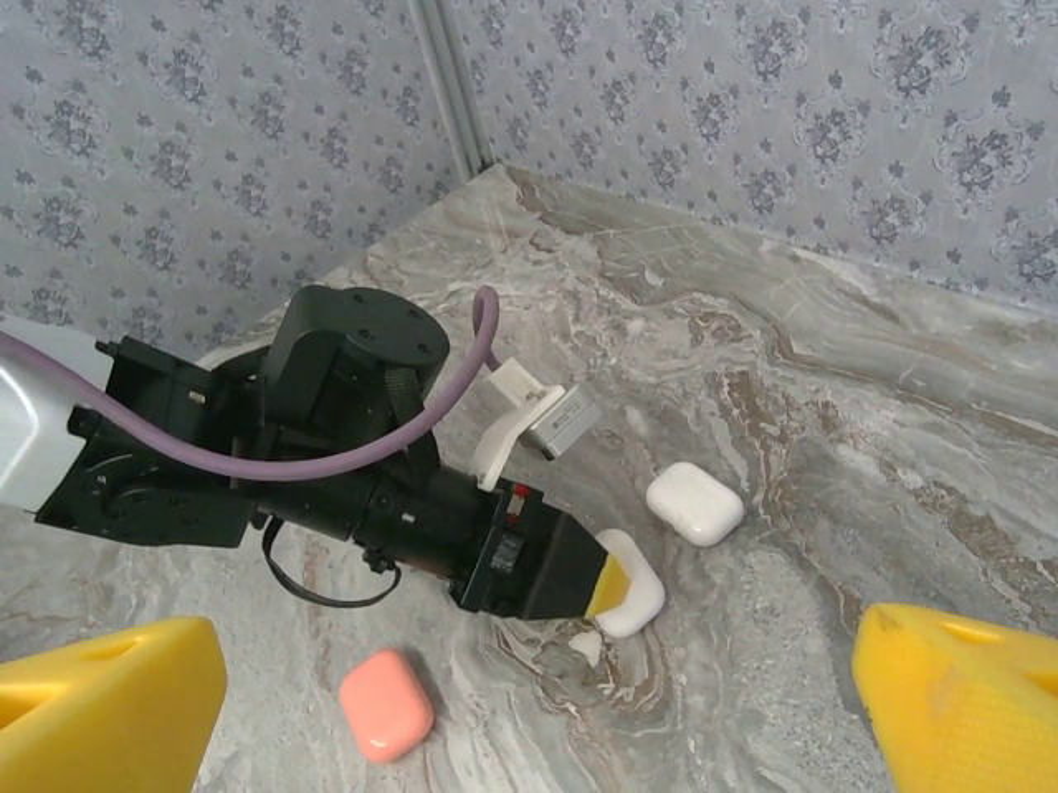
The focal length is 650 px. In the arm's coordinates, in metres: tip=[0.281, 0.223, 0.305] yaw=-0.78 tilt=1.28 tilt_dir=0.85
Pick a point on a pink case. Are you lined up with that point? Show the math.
Pink case: pixel (387, 706)
Where the gripper would land if it went straight down: below the picture
Offset right in the picture ≈ -0.137 m
Offset up in the picture ≈ 0.102 m
Picture right, in the arm's axes = (cos(yaw), sin(yaw)) = (cos(-0.78), sin(-0.78)) = (0.711, -0.703)
Picture up, in the arm's axes = (-sin(yaw), cos(yaw)) = (0.703, 0.711)
Move = offset right * picture right + offset up * picture up = -0.137 * (0.711, -0.703) + 0.102 * (0.703, 0.711) = (-0.026, 0.169) m
Target = tip + move = (0.281, 0.223) + (-0.026, 0.169) = (0.255, 0.392) m
Length of the move = sqrt((-0.026)^2 + 0.169^2) = 0.171 m
Lined up (within 0.02 m)? 0.171 >= 0.02, so no
